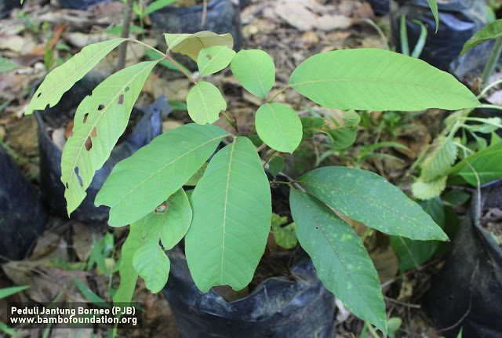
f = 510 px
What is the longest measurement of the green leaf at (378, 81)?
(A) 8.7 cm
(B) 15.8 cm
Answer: B
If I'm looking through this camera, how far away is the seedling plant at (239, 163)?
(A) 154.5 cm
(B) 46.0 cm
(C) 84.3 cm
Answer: B
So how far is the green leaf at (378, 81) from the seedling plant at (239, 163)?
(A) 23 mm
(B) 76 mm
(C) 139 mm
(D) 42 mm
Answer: C
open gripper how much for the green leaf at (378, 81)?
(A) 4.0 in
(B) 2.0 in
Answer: B
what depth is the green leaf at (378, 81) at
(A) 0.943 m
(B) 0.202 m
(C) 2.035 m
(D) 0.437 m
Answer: D
